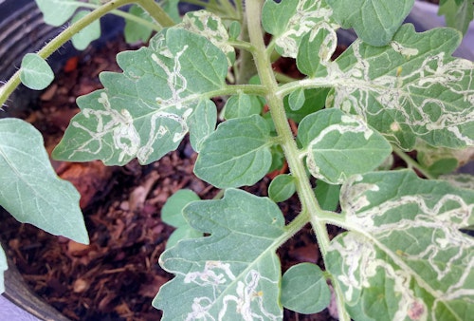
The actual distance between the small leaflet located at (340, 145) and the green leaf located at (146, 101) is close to 2.7 inches.
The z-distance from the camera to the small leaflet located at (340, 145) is 9.5 inches.
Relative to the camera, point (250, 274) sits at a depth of 9.4 inches.
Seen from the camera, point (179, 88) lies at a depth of 10.1 inches.
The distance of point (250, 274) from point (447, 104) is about 3.5 inches.
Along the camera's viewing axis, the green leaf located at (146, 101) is 10.1 inches out.
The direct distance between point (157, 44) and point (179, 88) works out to 0.7 inches.
